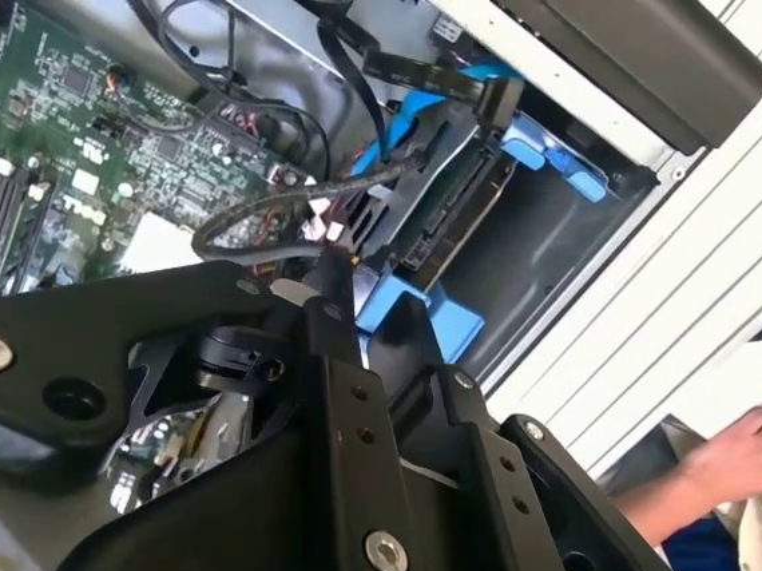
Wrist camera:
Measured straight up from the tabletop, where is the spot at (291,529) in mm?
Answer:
295 mm
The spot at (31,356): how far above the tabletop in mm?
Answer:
282 mm
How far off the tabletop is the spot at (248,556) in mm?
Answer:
301 mm
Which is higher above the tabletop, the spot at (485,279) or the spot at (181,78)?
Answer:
The spot at (485,279)
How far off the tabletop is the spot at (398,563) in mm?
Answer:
302 mm
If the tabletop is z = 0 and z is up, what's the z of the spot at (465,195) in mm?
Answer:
148 mm
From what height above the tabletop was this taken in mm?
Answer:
342 mm
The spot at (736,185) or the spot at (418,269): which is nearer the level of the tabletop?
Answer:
The spot at (736,185)
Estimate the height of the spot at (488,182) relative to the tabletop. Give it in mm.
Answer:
147 mm
